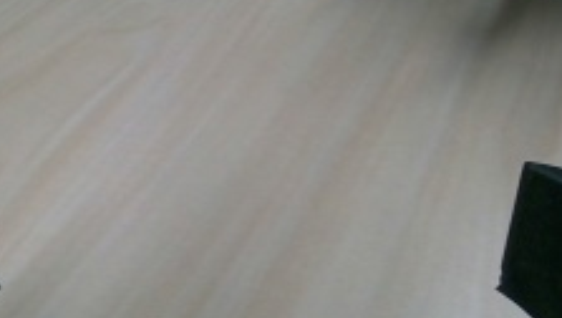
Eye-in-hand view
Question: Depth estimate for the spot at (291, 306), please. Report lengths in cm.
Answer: 16.2

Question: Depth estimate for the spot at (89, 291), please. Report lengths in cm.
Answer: 15.6

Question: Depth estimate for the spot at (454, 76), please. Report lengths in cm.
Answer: 23.8

